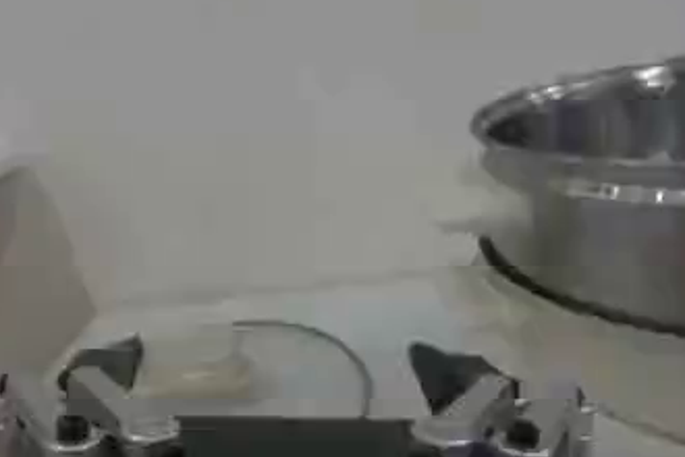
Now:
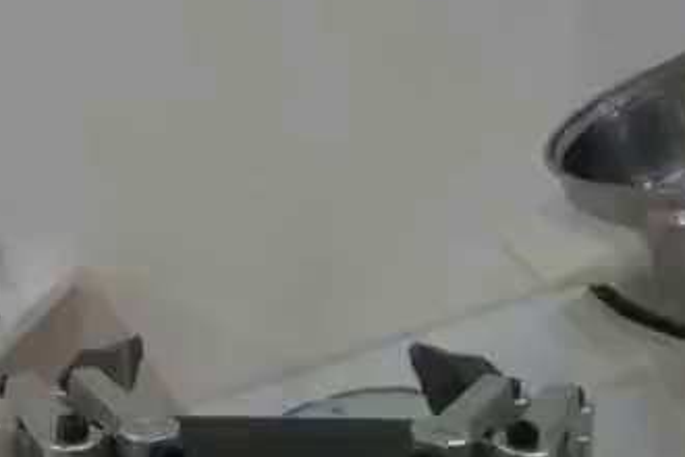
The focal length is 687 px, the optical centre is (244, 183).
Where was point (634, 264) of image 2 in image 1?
[517, 224]
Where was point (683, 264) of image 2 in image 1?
[564, 231]
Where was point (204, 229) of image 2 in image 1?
[152, 140]
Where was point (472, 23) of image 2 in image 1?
[448, 0]
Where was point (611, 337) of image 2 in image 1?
[486, 291]
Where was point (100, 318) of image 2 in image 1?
[34, 204]
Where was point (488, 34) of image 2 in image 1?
[461, 14]
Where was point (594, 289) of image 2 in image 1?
[483, 248]
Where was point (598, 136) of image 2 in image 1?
[528, 120]
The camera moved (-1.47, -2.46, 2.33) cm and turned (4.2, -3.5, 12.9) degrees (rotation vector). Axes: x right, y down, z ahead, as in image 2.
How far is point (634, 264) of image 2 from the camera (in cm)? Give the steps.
Same point in image 1: (517, 224)
Lens distortion: small
Without the rotation = (517, 224) rotated by (-4.2, 3.5, -12.9) degrees = (576, 207)
Disparity in x = 576 - 634 = -58 px
Pixels from centre = 576 - 244 = 332 px
Depth = (focal length * move right - pixels from centre * move ahead) / disparity = (687 * (-1.47) - 332 * 2.33) / (-58) = (-1009.89 - 773.56) / (-58) = -1783.45 / (-58) = 30.7 cm
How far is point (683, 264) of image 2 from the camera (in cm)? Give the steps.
Same point in image 1: (564, 231)
Lens distortion: small
Without the rotation = (564, 231) rotated by (-4.2, 3.5, -12.9) degrees = (626, 203)
Disparity in y = 203 - 264 = -61 px
Pixels from centre = 203 - 183 = 20 px
Depth = (focal length * move down - pixels from centre * move ahead) / disparity = (687 * (-2.46) - 20 * 2.33) / (-61) = (-1690.02 - 46.6) / (-61) = -1736.62 / (-61) = 28.5 cm
